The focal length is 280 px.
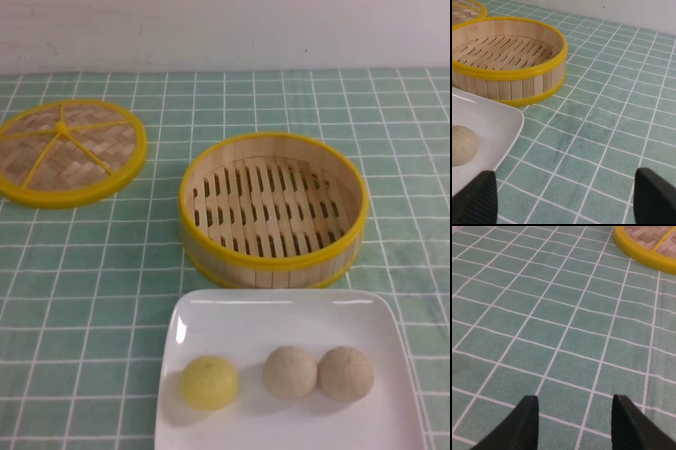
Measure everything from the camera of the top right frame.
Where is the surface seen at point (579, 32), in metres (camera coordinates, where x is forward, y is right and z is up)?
(0.718, 0.038, 0.200)

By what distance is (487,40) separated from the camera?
58.5 cm

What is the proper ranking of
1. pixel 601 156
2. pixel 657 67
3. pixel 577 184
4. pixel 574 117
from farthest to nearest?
pixel 657 67 → pixel 574 117 → pixel 601 156 → pixel 577 184

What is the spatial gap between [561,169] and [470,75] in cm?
20.1

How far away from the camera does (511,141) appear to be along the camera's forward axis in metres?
0.368

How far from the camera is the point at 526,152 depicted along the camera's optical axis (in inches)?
15.03

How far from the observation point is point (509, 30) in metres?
0.602

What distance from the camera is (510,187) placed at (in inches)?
13.22

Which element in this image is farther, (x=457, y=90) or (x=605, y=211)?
(x=457, y=90)

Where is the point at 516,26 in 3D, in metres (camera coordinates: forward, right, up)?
(0.597, -0.100, 0.182)

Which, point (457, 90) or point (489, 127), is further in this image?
point (457, 90)

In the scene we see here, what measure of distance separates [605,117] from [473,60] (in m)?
0.263

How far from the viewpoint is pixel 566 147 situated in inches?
15.65

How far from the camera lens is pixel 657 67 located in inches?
23.61

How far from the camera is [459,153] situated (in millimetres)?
332

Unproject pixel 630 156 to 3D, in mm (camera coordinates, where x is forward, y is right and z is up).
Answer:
(393, 91, -61)

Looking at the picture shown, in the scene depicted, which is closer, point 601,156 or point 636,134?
point 601,156

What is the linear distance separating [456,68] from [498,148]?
0.152 meters

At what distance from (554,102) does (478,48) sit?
0.203m

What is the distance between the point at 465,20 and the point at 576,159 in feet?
1.577

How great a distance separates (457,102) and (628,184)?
0.285 m

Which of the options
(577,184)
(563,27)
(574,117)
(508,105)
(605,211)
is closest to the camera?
(605,211)

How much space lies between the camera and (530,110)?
45.6 centimetres
